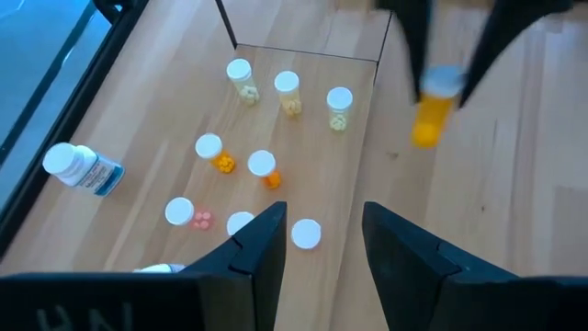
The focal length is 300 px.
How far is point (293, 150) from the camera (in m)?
0.365
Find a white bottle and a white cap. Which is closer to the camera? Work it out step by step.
White bottle: pixel (86, 171), depth ~ 37.0 cm
White cap: pixel (305, 234), depth ~ 26.8 cm
Compare the depths: 26.8 < 37.0
Closer: white cap
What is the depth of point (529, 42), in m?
0.434
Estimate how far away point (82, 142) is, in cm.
45.6
